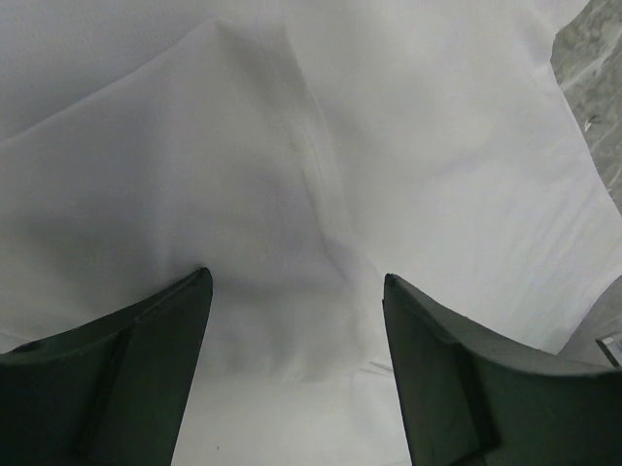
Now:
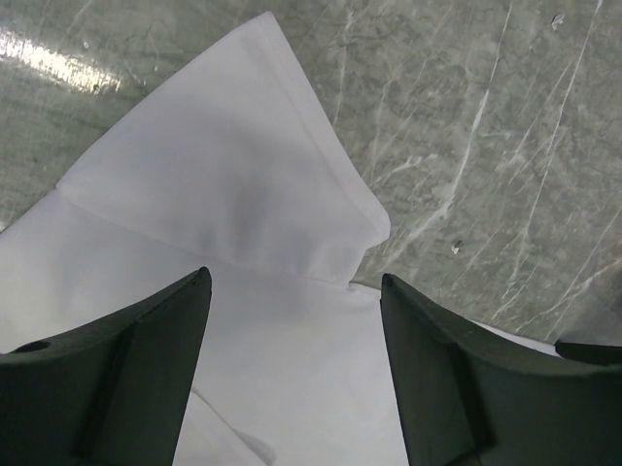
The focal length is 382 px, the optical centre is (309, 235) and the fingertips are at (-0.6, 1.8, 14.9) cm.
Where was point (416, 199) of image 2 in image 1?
[585, 32]
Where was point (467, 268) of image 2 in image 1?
[589, 155]
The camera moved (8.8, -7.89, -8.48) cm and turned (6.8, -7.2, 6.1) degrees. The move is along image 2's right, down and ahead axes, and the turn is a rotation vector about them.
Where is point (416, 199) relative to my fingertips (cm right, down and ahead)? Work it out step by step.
Same point in image 1: (585, 32)
Lens distortion: small
Without the rotation = (585, 32) rotated by (-6.8, 7.2, -6.1) degrees = (622, 39)
Shift in x = 622 − 416 = 206 px
Pixels from centre = 622 − 309 = 313 px
Depth = (focal length × move right − pixels from centre × move ahead) / shift = (382 × 8.8 − 313 × (-8.48)) / 206 = (3361.6 − (-2654.24)) / 206 = 6015.84 / 206 = 29.2 cm
Right of the camera = (x − centre x) × depth / focal length = (416 − 309) × 29.2 / 382 = 8.2 cm
Down from the camera = (y − centre y) × depth / focal length = (199 − 235) × 29.2 / 382 = -2.8 cm
Offset = (right, down, depth) − fingertips = (8.2, -2.8, 29.2) − (-0.6, 1.8, 14.9) = (8.8, -4.6, 14.3) cm
Is that point where the fingertips would close? no
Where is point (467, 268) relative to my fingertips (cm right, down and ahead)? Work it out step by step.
Same point in image 1: (589, 155)
Lens distortion: small
Without the rotation = (589, 155) rotated by (-6.8, 7.2, -6.1) degrees = (653, 161)
Shift in x = 653 − 467 = 186 px
Pixels from centre = 653 − 309 = 344 px
Depth = (focal length × move right − pixels from centre × move ahead) / shift = (382 × 8.8 − 344 × (-8.48)) / 186 = (3361.6 − (-2917.12)) / 186 = 6278.72 / 186 = 33.8 cm
Right of the camera = (x − centre x) × depth / focal length = (467 − 309) × 33.8 / 382 = 14.0 cm
Down from the camera = (y − centre y) × depth / focal length = (268 − 235) × 33.8 / 382 = 2.9 cm
Offset = (right, down, depth) − fingertips = (14.0, 2.9, 33.8) − (-0.6, 1.8, 14.9) = (14.6, 1.1, 18.9) cm
Is that point where the fingertips would close? no
